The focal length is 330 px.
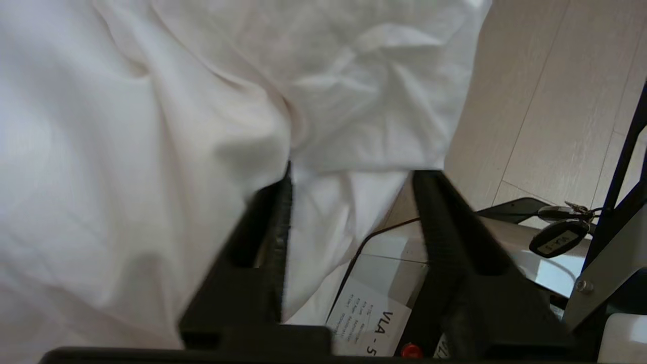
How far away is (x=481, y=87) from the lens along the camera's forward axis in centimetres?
86.0
